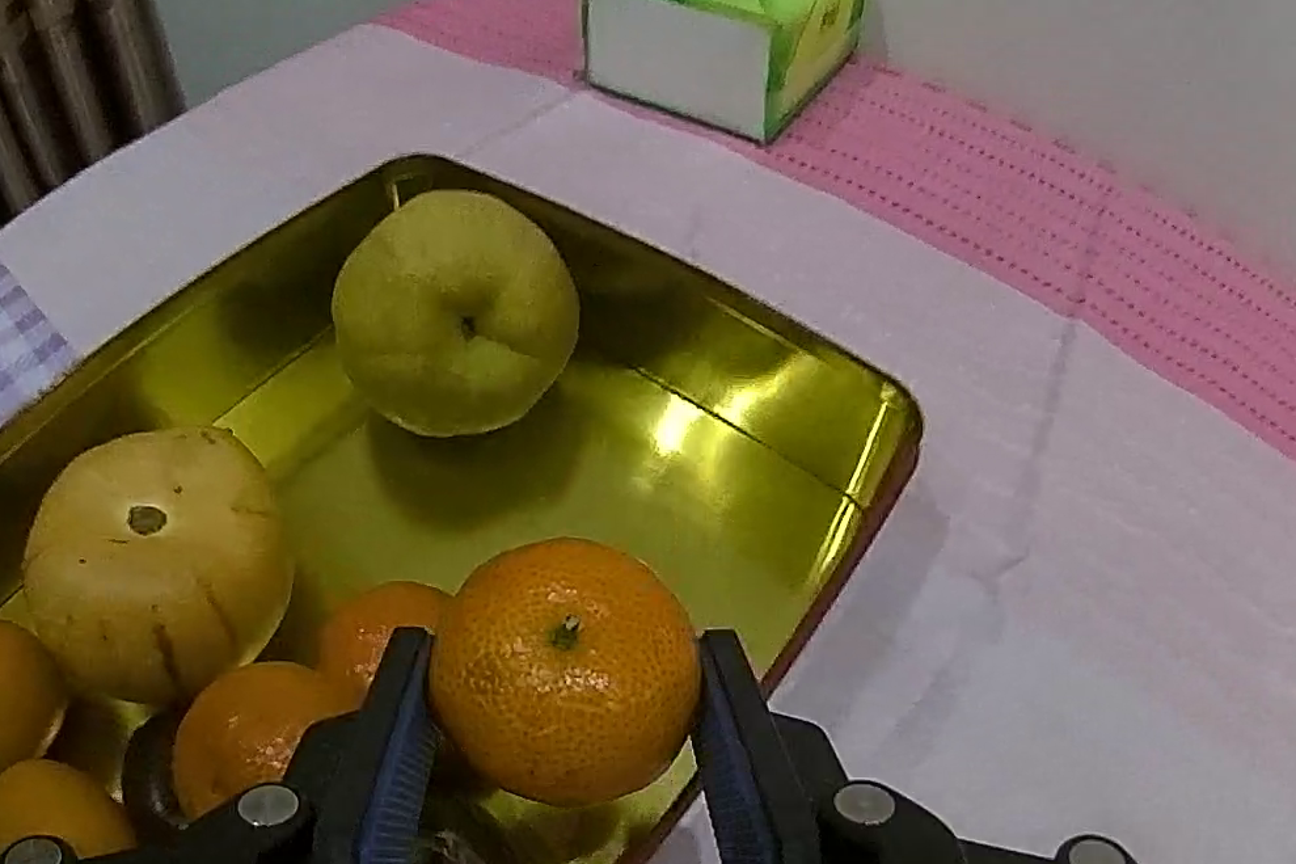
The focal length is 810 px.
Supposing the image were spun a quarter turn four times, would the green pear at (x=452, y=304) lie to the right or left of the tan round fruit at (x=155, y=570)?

right

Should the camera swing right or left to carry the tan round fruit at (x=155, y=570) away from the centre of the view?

right

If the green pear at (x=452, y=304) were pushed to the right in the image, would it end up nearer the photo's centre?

yes

